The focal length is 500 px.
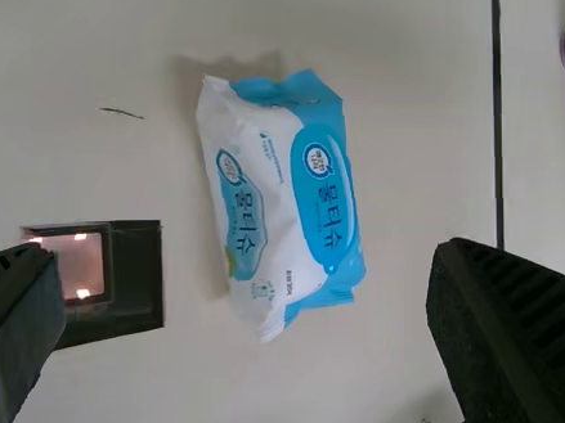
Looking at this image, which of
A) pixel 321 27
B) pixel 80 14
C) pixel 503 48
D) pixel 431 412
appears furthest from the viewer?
pixel 503 48

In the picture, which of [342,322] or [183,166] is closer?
[183,166]

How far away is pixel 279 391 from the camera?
0.329 meters

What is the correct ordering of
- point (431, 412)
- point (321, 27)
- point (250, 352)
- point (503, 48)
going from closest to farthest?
point (250, 352) → point (321, 27) → point (431, 412) → point (503, 48)

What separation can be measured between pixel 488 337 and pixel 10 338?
8.2 cm

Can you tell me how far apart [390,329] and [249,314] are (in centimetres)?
17.4

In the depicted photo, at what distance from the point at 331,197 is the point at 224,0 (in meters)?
0.137

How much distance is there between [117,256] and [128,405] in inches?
3.10

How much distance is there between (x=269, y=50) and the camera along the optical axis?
0.320m

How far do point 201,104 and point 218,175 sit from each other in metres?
0.040

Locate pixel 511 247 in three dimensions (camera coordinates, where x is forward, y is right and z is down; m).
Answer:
(0.545, 0.249, 0.039)

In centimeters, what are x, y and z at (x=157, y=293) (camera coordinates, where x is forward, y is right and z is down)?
(27.1, -6.8, 4.5)

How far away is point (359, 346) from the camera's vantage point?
0.381 metres

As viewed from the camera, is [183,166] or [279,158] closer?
[279,158]

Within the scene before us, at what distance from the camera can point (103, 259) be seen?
9.90 inches

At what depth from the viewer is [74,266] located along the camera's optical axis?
9.53 inches

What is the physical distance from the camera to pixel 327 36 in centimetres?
35.4

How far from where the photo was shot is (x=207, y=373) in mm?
293

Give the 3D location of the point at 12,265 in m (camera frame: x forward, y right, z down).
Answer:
(0.101, -0.055, 0.011)

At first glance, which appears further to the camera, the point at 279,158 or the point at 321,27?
the point at 321,27

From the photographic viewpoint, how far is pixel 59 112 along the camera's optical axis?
0.777 ft

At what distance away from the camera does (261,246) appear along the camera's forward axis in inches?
10.08

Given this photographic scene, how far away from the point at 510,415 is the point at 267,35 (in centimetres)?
28.6
